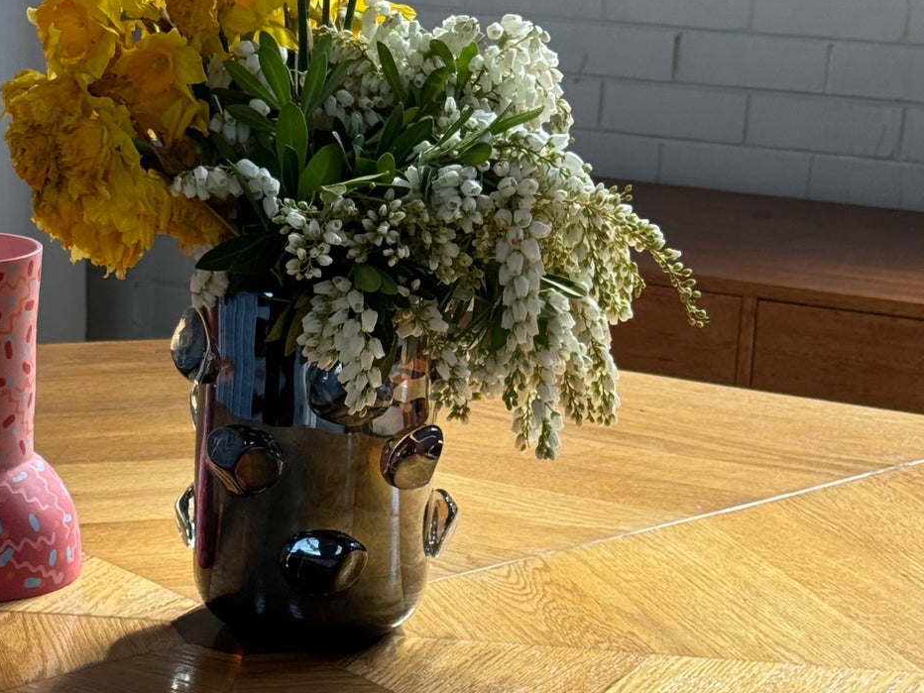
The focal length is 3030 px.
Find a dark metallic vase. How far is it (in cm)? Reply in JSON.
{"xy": [303, 486], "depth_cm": 204.2}
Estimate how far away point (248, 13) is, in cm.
196.4
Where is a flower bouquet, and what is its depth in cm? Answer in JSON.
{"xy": [324, 160], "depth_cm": 196.8}
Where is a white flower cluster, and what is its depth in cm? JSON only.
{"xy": [467, 232], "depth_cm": 193.3}
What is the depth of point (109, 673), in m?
2.059
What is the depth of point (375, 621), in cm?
211.1
